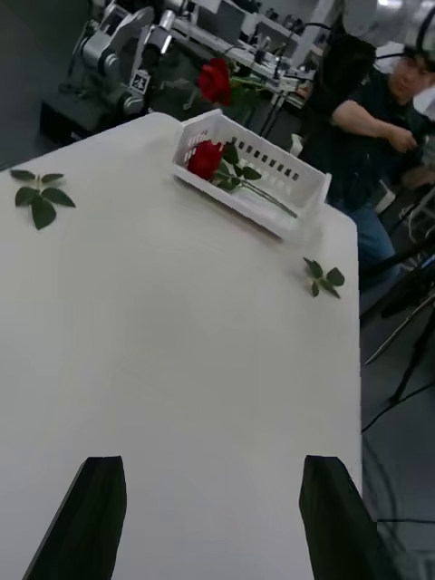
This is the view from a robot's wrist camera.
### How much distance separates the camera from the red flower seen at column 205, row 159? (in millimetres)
816mm.

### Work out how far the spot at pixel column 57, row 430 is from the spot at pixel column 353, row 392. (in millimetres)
448mm.

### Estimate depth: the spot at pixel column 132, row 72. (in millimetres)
1972mm.

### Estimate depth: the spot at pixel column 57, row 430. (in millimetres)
369mm.

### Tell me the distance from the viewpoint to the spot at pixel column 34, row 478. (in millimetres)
333mm.

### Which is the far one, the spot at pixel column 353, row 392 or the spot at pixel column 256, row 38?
The spot at pixel column 256, row 38.

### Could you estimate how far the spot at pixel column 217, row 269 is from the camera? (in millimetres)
666mm.

